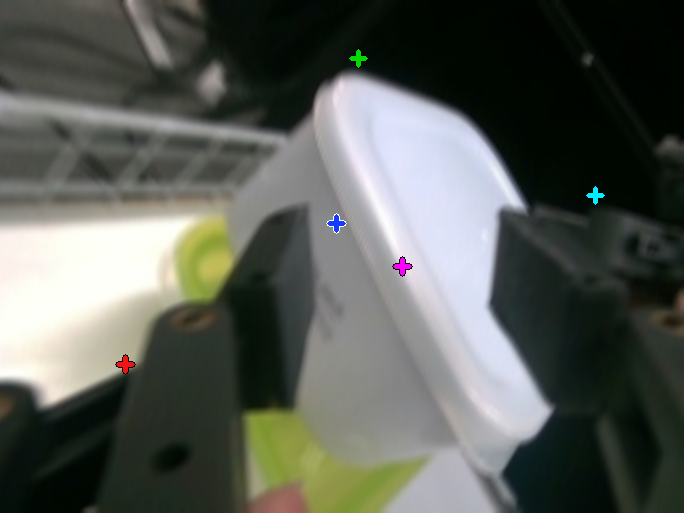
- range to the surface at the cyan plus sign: 111.0 cm
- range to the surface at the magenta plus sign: 12.4 cm
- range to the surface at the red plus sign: 17.3 cm
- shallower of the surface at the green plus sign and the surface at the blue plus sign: The surface at the blue plus sign
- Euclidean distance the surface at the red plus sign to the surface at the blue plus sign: 9.9 cm
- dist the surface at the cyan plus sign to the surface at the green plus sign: 76.4 cm
